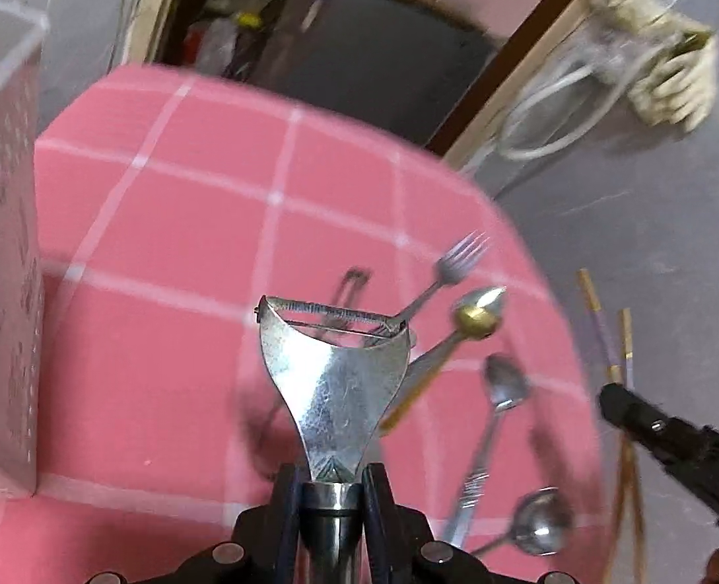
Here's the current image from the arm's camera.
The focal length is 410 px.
Is the gold-bowled spoon near (479, 316) or is the Y-shaped peeler near (337, 374) the farther one from the camera? Answer in a sentence. -> Comparing how far the gold-bowled spoon near (479, 316) and the Y-shaped peeler near (337, 374) are from the camera, the farther is the gold-bowled spoon.
Is the point at (521, 268) or is the pink checked tablecloth near (178, 254) the farther one from the camera? Answer in a sentence. -> Comparing how far the point at (521, 268) and the pink checked tablecloth near (178, 254) are from the camera, the farther is the point at (521, 268).
Is the point at (183, 234) or is the fork near (452, 267) the farther one from the camera? Answer in a sentence. -> Comparing how far the point at (183, 234) and the fork near (452, 267) are from the camera, the farther is the fork near (452, 267).
Is the point at (127, 520) or is the point at (263, 236) the farther one from the camera? Answer in a sentence. -> Comparing how far the point at (127, 520) and the point at (263, 236) are from the camera, the farther is the point at (263, 236).
Is the point at (30, 355) or is the point at (294, 140) the farther one from the camera? Answer in a sentence. -> Comparing how far the point at (30, 355) and the point at (294, 140) are from the camera, the farther is the point at (294, 140).
